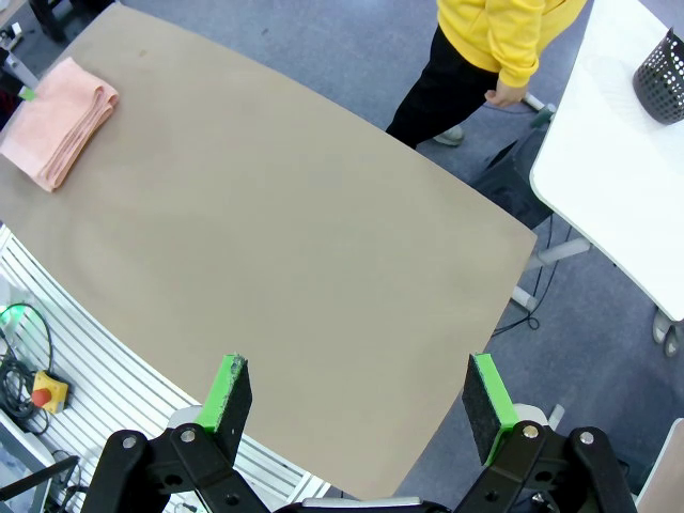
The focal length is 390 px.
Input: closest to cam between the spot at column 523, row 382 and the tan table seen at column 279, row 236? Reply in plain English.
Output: I'd say the tan table seen at column 279, row 236.
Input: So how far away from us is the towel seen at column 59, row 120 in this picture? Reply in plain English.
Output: Close to 61.5 centimeters.
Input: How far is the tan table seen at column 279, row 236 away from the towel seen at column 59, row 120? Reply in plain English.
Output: Best guess: 54.9 centimeters.
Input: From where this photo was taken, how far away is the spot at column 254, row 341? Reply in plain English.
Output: Looks like 63.2 centimeters.
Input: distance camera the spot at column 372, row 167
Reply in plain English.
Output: About 70.1 centimeters.
